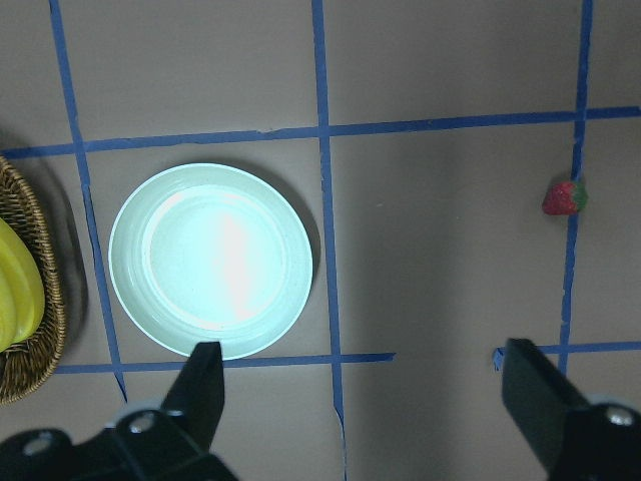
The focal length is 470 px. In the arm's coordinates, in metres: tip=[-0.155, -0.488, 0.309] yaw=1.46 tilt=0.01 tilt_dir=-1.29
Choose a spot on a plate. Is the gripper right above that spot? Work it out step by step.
Plate: pixel (210, 251)
Going straight down, the gripper lands at: (350, 212)
Error right in the image: about -0.138 m
Error up in the image: about -0.035 m
Image right, in the arm's axes = (cos(yaw), sin(yaw)) = (cos(1.46), sin(1.46)) = (0.111, 0.994)
Image up, in the arm's axes = (-sin(yaw), cos(yaw)) = (-0.994, 0.111)
Move = error right * image right + error up * image up = -0.138 * (0.111, 0.994) + (-0.035) * (-0.994, 0.111) = (0.019, -0.141) m
Target = tip + move = (-0.155, -0.488) + (0.019, -0.141) = (-0.136, -0.629) m
Distance to move = sqrt(0.019^2 + (-0.141)^2) = 0.142 m
Lined up (within 0.02 m)? 0.142 >= 0.02, so no
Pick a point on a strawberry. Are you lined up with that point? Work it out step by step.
Strawberry: pixel (566, 197)
Going straight down, the gripper lands at: (350, 212)
Error right in the image: about 0.194 m
Error up in the image: about 0.016 m
Image right, in the arm's axes = (cos(yaw), sin(yaw)) = (cos(1.46), sin(1.46)) = (0.111, 0.994)
Image up, in the arm's axes = (-sin(yaw), cos(yaw)) = (-0.994, 0.111)
Move = error right * image right + error up * image up = 0.194 * (0.111, 0.994) + 0.016 * (-0.994, 0.111) = (0.006, 0.195) m
Target = tip + move = (-0.155, -0.488) + (0.006, 0.195) = (-0.149, -0.293) m
Distance to move = sqrt(0.006^2 + 0.195^2) = 0.195 m
Lined up (within 0.02 m)? 0.195 >= 0.02, so no
